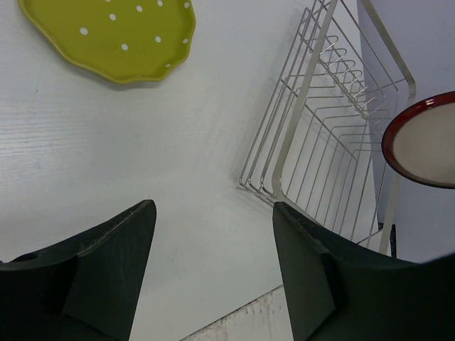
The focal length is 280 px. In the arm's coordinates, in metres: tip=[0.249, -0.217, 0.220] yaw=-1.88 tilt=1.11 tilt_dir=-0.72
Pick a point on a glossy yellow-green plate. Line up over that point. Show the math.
Glossy yellow-green plate: at (129, 40)
Spot straight below the gripper: (104, 201)
Error right in the image ≈ 0.015 m
Error up in the image ≈ 0.187 m
Image right, in the arm's axes = (cos(yaw), sin(yaw)) = (cos(-1.88), sin(-1.88)) = (-0.304, -0.953)
Image up, in the arm's axes = (-sin(yaw), cos(yaw)) = (0.953, -0.304)
Move = error right × image right + error up × image up = 0.015 × (-0.304, -0.953) + 0.187 × (0.953, -0.304) = (0.174, -0.071) m
Goal = tip + move = (0.249, -0.217) + (0.174, -0.071) = (0.423, -0.288) m
Distance to move = √(0.174² + (-0.071)²) = 0.188 m
Already lined up (within 0.02 m)? 0.188 ≥ 0.02, so no
